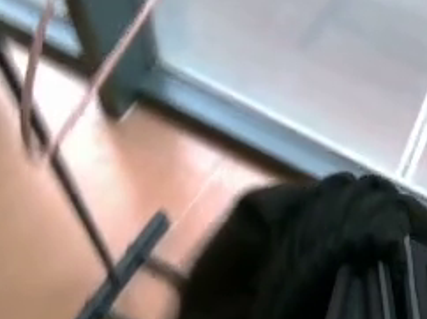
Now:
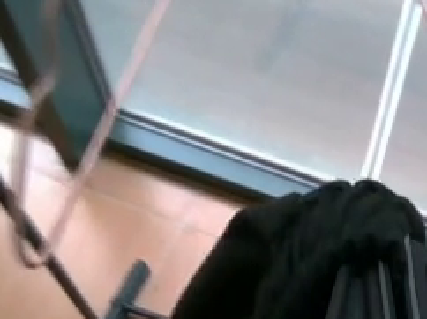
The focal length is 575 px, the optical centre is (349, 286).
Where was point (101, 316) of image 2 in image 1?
[117, 258]
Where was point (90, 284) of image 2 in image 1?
[111, 226]
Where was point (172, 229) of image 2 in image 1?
[197, 185]
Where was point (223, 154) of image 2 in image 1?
[258, 121]
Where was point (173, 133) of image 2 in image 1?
[212, 95]
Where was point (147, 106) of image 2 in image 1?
[190, 66]
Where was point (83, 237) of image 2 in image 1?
[111, 180]
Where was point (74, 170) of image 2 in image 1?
[112, 117]
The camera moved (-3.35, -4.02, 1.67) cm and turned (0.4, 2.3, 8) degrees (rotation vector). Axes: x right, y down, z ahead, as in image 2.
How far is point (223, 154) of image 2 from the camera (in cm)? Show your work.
In image 1: (258, 121)
Lens distortion: small
With the camera's turn undone = (258, 121) rotated by (-0.4, -2.3, -8) degrees = (212, 140)
Shift in y = 140 − 154 = -14 px
Pixels from centre = 140 − 286 = -146 px
Depth = (focal length × move down − pixels from centre × move ahead) ÷ shift = (575 × (-4.02) − (-146) × 1.67) ÷ (-14) = (-2311.5 − (-243.82)) ÷ (-14) = -2067.68 ÷ (-14) = 147.7 cm
